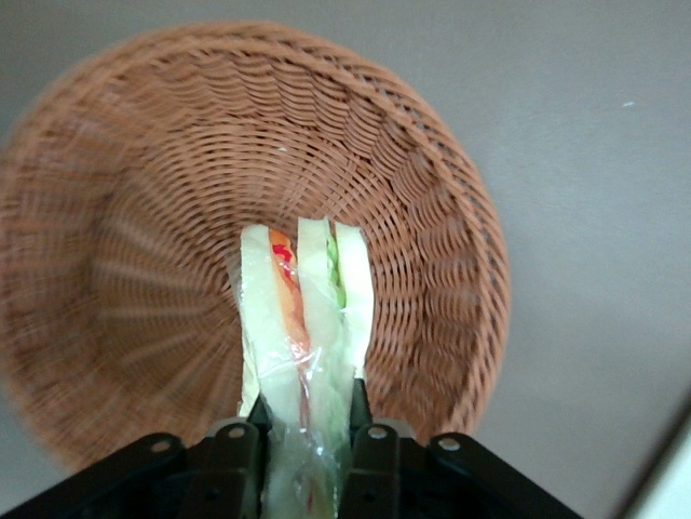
> Please report the distance between the lens and the basket at <432, 249>. In centimetres, please. No need to be exact.
about 25 centimetres
> The sandwich at <307, 324> is how far from the camera? In centimetres, please. No need to be exact.
about 14 centimetres
> Is it more than 54 centimetres from the camera to point <102, 387>? (Y/N)
N
> which of point <420, 298> and point <294, 267> does the camera see from farther away
point <420, 298>
> Quick one: depth of point <301, 290>? In centimetres, please. No need to be exact.
about 15 centimetres
> Report the depth value at point <500, 107>. In centimetres, please. No need to be exact.
about 26 centimetres
> Point <334, 323> closer than point <377, 484>? (Y/N)
N
> How much is the distance from the basket at <432, 249> to point <377, 484>? In centimetres, please. No need to be exact.
about 17 centimetres
